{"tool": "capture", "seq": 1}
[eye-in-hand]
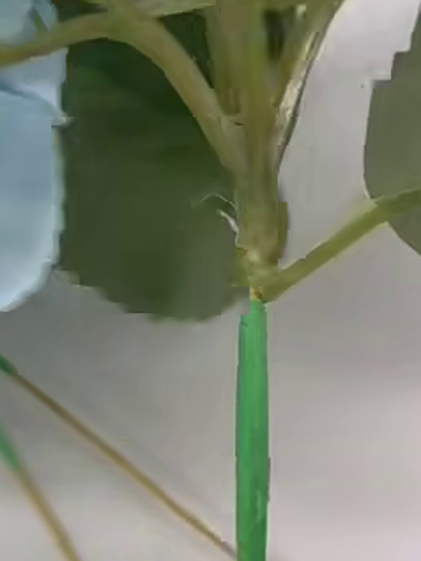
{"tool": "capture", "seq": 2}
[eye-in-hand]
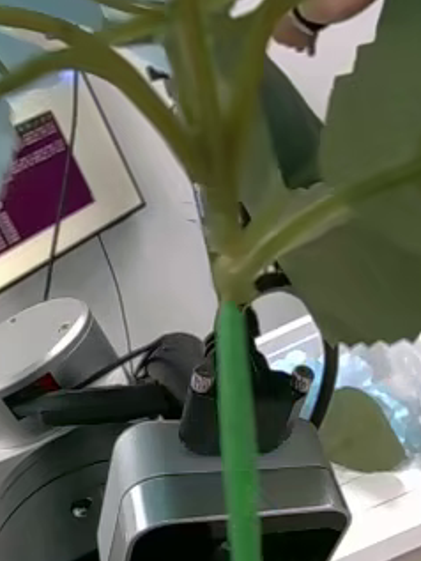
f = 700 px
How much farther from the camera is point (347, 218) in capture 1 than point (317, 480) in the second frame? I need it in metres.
0.079m

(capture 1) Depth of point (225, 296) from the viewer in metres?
0.218m

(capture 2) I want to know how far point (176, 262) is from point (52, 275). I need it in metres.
0.383m

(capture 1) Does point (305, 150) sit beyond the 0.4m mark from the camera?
No

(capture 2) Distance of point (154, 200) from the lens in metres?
2.123m

